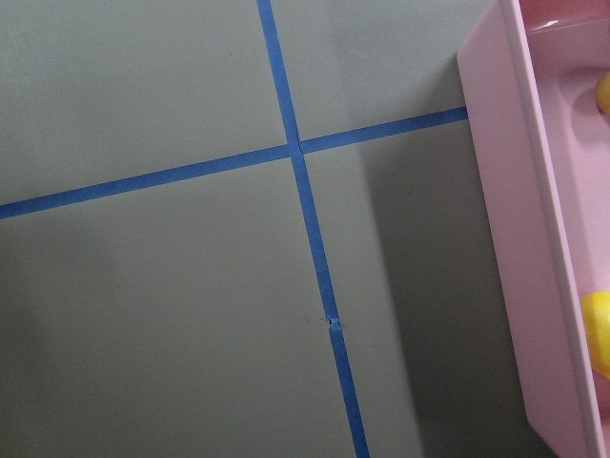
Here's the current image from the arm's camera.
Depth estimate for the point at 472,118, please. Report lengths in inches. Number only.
12.9

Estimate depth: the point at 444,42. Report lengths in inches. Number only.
13.2

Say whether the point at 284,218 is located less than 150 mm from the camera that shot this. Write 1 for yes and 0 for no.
0

